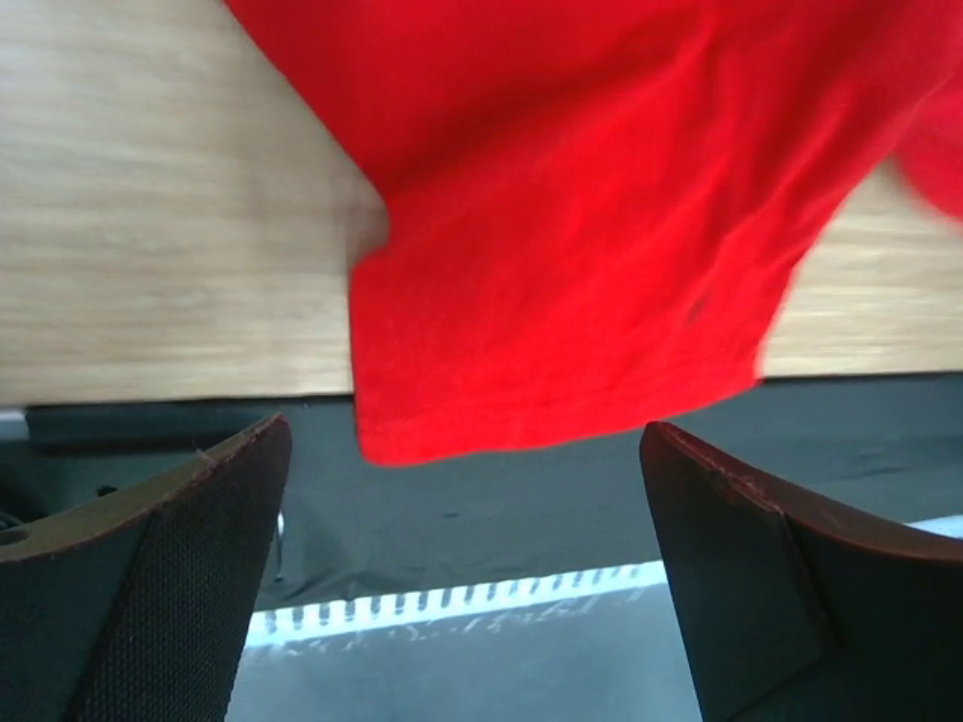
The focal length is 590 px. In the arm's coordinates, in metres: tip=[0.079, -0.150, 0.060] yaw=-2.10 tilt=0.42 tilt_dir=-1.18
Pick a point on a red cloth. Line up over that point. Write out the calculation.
Red cloth: at (610, 179)
Spot straight below the gripper: (427, 338)
Offset right in the image ≈ 0.059 m
Offset up in the image ≈ 0.048 m
Image right, in the arm's axes = (cos(yaw), sin(yaw)) = (cos(-2.10), sin(-2.10)) = (-0.505, -0.863)
Image up, in the arm's axes = (-sin(yaw), cos(yaw)) = (0.863, -0.505)
Move = offset right * image right + offset up * image up = 0.059 * (-0.505, -0.863) + 0.048 * (0.863, -0.505) = (0.012, -0.075) m
Target = tip + move = (0.079, -0.150) + (0.012, -0.075) = (0.091, -0.225) m
Length of the move = sqrt(0.012^2 + (-0.075)^2) = 0.076 m
Lined up already (within 0.02 m)? 0.076 >= 0.02, so no
